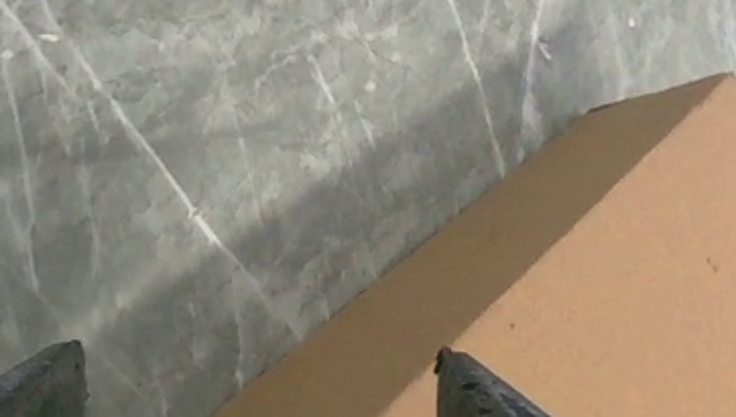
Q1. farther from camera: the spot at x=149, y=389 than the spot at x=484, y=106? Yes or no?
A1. no

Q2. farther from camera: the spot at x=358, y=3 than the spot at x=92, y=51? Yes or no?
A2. yes

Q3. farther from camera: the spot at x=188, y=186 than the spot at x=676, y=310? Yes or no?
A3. no

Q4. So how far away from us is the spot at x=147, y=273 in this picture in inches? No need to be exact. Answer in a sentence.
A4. In camera coordinates, the spot at x=147, y=273 has a depth of 8 inches.

